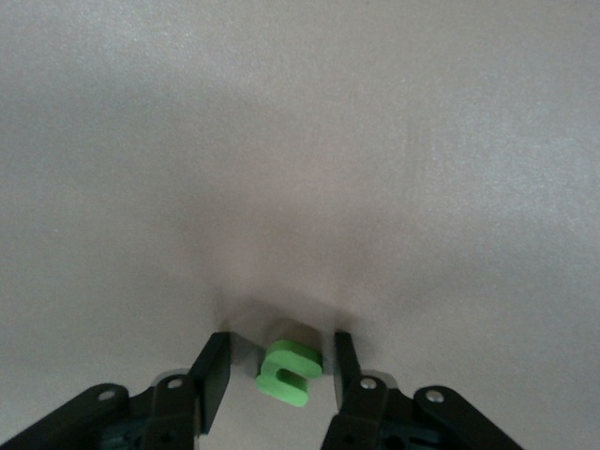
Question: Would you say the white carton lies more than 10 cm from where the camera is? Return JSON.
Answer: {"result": null}

Question: What's the depth of point (519, 332) in this frame, in cm? Return JSON.
Answer: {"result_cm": 14.7}

Question: Point to the green hook-shaped letter. Return JSON.
Answer: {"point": [291, 372]}

Question: Has point (549, 227) got more than 7 cm of space between it and the camera? Return JSON.
Answer: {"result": true}

